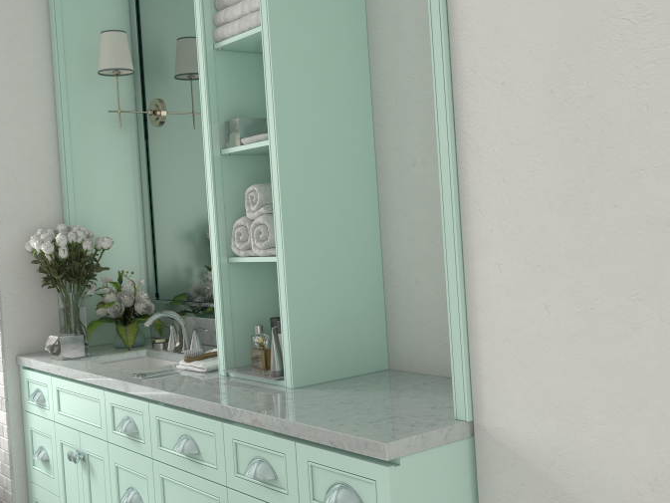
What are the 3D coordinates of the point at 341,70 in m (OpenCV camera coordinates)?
(0.03, -0.66, 3.18)

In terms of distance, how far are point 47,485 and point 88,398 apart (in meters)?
0.74

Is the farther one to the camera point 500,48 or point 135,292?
point 135,292

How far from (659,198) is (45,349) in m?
3.16

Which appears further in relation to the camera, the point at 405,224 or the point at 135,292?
the point at 135,292

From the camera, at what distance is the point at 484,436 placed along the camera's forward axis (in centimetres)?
237

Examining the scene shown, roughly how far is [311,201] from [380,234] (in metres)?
0.34

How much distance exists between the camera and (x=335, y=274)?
3.15m

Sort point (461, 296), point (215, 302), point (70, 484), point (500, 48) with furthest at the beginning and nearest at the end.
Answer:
point (70, 484)
point (215, 302)
point (461, 296)
point (500, 48)

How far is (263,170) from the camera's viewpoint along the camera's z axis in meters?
3.50

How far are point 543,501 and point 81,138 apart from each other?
323 centimetres

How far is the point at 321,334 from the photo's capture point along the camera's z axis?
311 cm

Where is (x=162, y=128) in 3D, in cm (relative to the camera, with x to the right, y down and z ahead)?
(-90, -64, 458)

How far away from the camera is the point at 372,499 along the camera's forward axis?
7.52ft

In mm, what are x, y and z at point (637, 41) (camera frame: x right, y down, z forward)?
(662, -460, 1922)

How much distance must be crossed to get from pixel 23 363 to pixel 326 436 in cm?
246

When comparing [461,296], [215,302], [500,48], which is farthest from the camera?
[215,302]

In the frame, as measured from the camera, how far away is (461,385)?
7.86 feet

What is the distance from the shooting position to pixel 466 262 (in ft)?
7.79

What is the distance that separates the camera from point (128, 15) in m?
4.76

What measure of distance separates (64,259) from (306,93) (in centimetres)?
178

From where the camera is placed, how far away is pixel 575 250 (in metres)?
2.09

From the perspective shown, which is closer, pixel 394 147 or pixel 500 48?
pixel 500 48
